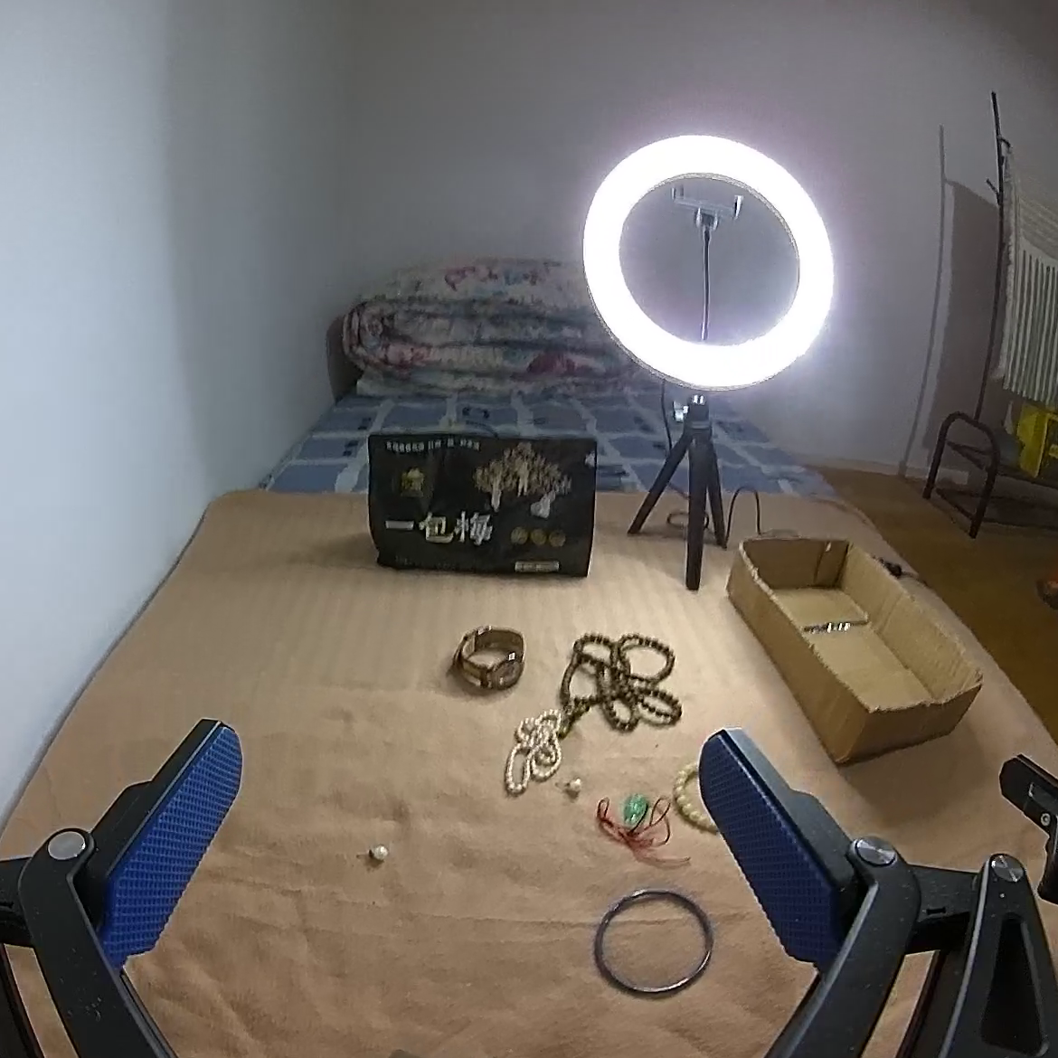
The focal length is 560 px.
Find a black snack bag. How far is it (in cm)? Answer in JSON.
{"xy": [482, 515], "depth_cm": 57.2}
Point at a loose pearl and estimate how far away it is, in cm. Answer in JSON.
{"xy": [377, 853], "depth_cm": 31.4}
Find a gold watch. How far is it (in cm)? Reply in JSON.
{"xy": [489, 657], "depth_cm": 47.8}
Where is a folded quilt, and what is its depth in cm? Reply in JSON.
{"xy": [472, 334], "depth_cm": 120.9}
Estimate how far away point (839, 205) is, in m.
1.285
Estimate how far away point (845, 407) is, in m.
1.695
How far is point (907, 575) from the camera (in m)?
0.578
